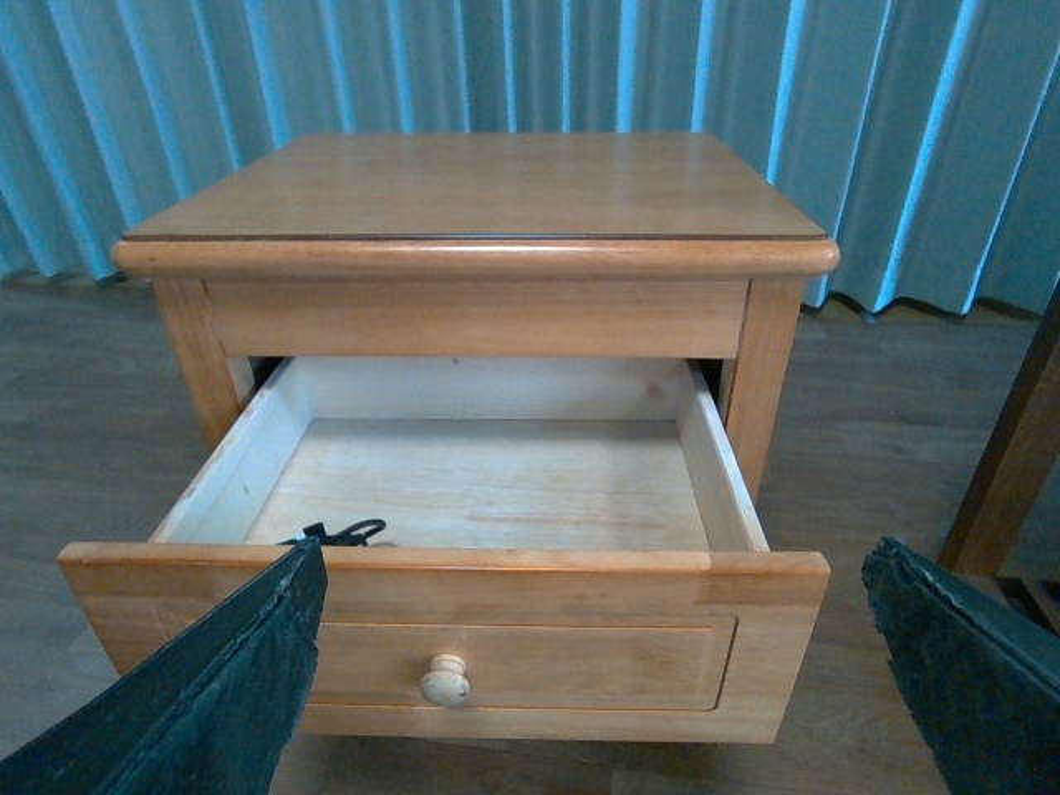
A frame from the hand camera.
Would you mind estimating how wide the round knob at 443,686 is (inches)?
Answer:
about 0.9 inches
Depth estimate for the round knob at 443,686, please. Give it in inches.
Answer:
about 12.9 inches
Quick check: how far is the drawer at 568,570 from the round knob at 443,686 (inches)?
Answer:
about 3.6 inches
